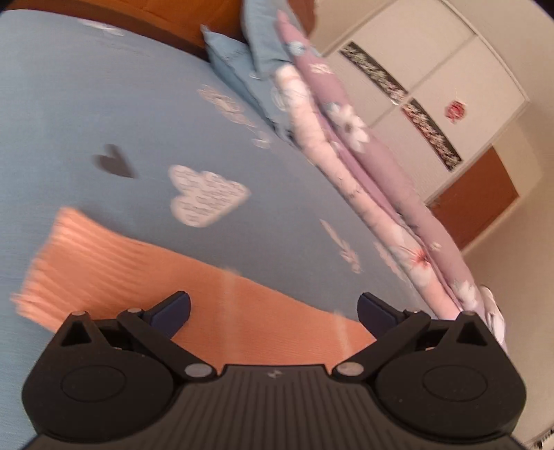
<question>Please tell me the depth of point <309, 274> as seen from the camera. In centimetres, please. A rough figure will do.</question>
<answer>30</answer>
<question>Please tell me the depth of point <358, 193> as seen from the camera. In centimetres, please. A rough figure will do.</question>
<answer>76</answer>
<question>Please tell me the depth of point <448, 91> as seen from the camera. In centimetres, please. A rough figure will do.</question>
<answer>173</answer>
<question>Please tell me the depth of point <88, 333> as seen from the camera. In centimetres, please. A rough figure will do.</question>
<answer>7</answer>
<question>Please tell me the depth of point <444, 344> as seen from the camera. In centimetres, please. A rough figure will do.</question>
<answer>6</answer>
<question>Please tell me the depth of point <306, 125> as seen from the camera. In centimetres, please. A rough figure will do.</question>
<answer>73</answer>
